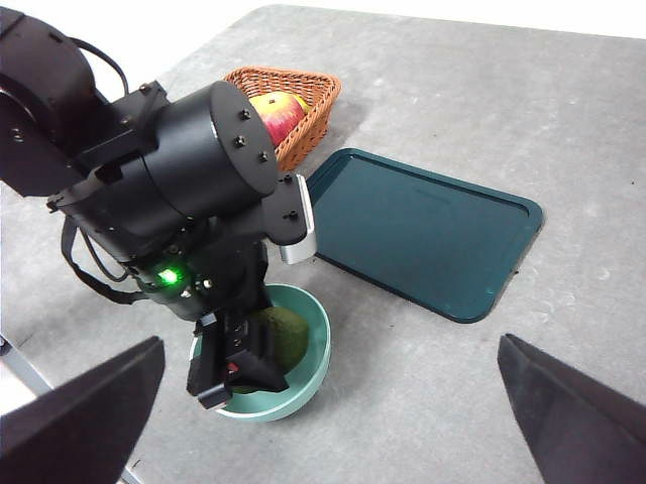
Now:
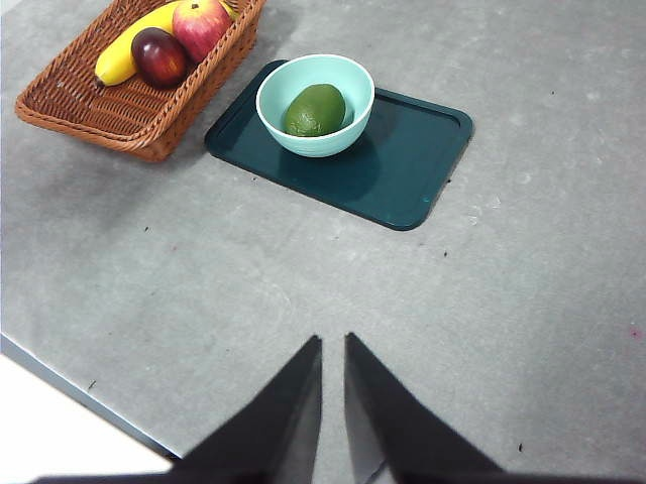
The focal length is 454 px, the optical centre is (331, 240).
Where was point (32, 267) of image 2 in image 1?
[101, 336]
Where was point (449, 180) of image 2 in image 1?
[517, 272]
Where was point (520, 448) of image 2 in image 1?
out of view
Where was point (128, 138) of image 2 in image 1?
hidden
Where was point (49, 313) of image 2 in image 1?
hidden
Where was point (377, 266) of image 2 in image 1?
[434, 361]
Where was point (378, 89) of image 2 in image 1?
[442, 176]
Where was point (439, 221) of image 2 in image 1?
[505, 315]
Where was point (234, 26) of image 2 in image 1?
[306, 119]
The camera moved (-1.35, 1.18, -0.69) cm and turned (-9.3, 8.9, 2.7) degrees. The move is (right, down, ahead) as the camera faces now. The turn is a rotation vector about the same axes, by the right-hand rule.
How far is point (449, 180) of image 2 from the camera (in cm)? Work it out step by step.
Match in image 1: (517, 272)
Lens distortion: small
Corrected for the turn = (517, 272) rotated by (9.3, -8.9, -2.7) degrees = (439, 191)
Shift in y = 191 - 180 = 11 px
Pixels from centre = 191 - 240 = -49 px
Depth = (focal length × move down - pixels from centre × move ahead) / shift = (454 × 1.18 - (-49) × (-0.69)) / 11 = (535.72 - 33.81) / 11 = 501.91 / 11 = 45.6 cm
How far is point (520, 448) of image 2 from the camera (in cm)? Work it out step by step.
Match in image 1: out of view, so can't triangulate
Estimated depth ≈ 33.1 cm
